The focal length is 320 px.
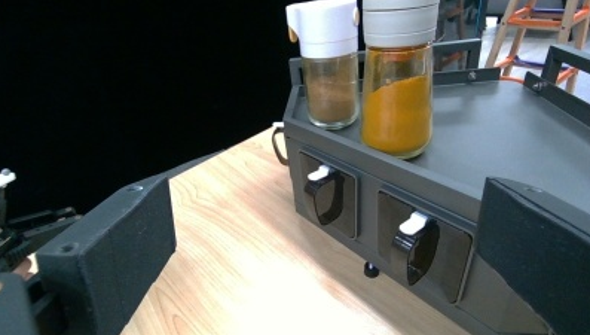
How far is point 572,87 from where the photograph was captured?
185.0cm

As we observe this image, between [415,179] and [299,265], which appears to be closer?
[415,179]

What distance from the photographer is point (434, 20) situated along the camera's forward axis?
0.24m

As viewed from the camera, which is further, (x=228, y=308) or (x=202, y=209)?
(x=202, y=209)

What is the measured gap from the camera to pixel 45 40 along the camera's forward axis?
2.933 feet

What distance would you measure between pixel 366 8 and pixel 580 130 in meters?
0.23

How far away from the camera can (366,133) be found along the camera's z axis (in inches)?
11.44

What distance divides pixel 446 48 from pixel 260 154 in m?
0.35

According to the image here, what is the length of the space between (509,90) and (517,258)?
1.301 ft

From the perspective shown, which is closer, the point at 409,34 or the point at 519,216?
the point at 519,216

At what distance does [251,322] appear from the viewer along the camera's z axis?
32.3 centimetres

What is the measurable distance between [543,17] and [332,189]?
2.11 metres

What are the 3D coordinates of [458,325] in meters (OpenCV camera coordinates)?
(0.145, 0.140, 0.285)

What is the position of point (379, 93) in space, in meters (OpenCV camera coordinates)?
(0.069, -0.061, 0.265)

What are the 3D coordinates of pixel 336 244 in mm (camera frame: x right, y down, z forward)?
(51, 94, 394)

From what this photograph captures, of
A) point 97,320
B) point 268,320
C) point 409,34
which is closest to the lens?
point 97,320

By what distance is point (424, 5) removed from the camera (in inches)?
8.86

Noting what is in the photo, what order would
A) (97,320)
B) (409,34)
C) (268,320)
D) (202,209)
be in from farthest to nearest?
(202,209)
(268,320)
(409,34)
(97,320)

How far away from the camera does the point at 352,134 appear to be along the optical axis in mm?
339

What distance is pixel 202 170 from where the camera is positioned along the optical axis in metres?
0.59

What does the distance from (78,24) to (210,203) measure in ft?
2.64

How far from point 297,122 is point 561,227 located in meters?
0.28

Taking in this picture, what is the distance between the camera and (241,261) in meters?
0.40
